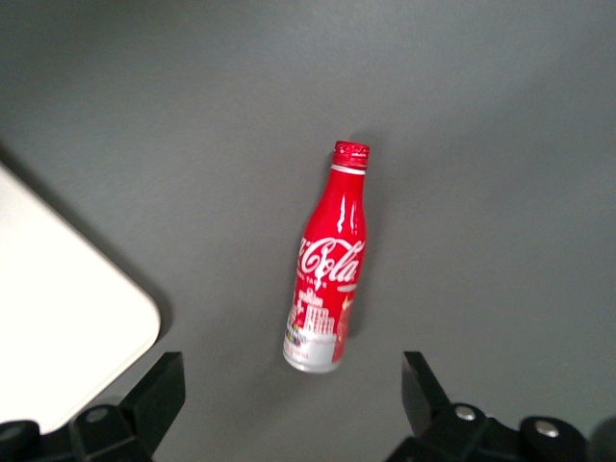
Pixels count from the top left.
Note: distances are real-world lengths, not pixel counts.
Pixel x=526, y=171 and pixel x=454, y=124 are 79 mm apart.
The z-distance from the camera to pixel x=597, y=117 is 315 mm.
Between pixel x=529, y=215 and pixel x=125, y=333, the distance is 379 mm.
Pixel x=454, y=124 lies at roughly 309 mm from the camera.
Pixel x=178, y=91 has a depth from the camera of 291 mm.
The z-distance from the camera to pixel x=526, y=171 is 322 mm.
